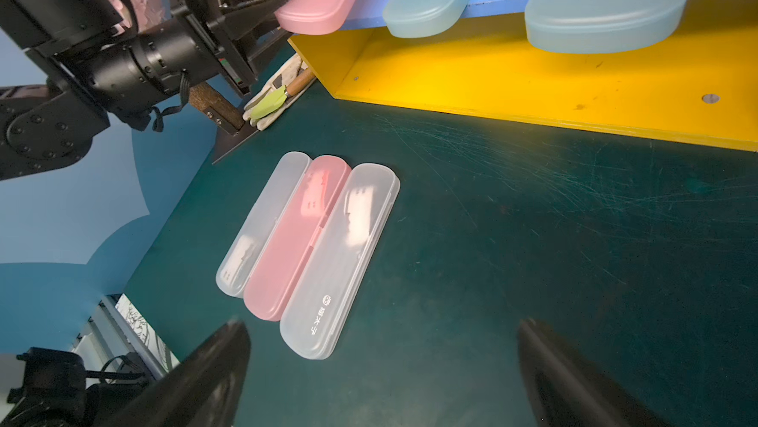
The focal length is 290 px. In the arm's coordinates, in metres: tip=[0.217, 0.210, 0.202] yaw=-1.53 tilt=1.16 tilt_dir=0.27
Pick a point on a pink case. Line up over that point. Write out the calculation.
Pink case: at (288, 249)
Where the gripper would land: (490, 381)
Gap right in the picture ≈ -0.229 m
Gap up in the picture ≈ 0.141 m
Picture right, in the arm's axes = (cos(yaw), sin(yaw)) = (cos(-1.53), sin(-1.53)) = (0.041, -0.999)
Picture up, in the arm's axes = (-sin(yaw), cos(yaw)) = (0.999, 0.041)
Move = gap right × picture right + gap up × picture up = -0.229 × (0.041, -0.999) + 0.141 × (0.999, 0.041) = (0.131, 0.235) m
Goal = tip + move = (0.217, 0.210) + (0.131, 0.235) = (0.348, 0.445) m
Distance to move = √(0.131² + 0.235²) = 0.269 m
Lined up before moving (within 0.02 m)? 0.269 ≥ 0.02, so no
